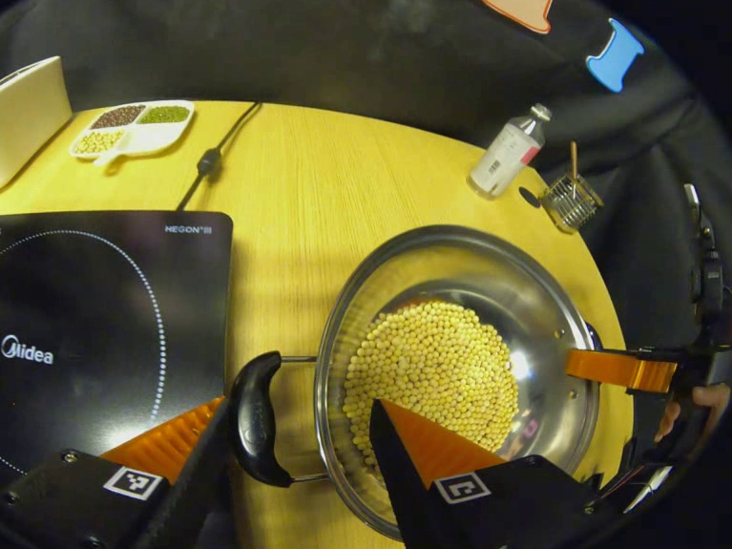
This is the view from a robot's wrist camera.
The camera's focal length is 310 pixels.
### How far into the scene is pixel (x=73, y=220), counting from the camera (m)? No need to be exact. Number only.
0.15

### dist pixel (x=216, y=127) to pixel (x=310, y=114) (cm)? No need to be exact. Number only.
15

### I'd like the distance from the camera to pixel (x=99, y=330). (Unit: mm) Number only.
128

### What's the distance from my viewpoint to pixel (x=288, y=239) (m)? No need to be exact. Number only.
0.27

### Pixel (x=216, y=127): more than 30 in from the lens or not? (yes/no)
No.

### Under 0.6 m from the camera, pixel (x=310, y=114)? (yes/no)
Yes.

